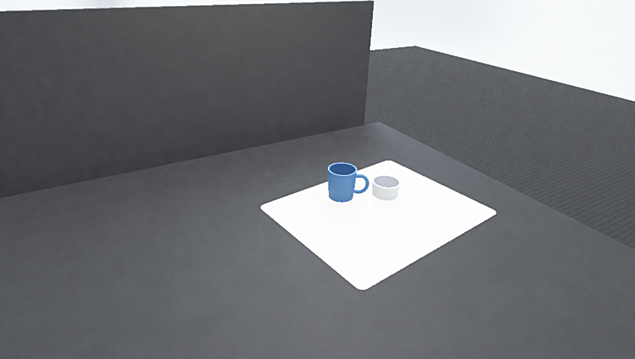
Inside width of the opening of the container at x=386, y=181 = 7 centimeters
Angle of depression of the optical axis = 28 degrees
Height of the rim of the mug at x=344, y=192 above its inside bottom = 7 centimeters
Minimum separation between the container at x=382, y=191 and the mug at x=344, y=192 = 2 centimeters
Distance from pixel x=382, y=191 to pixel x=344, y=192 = 10 centimeters
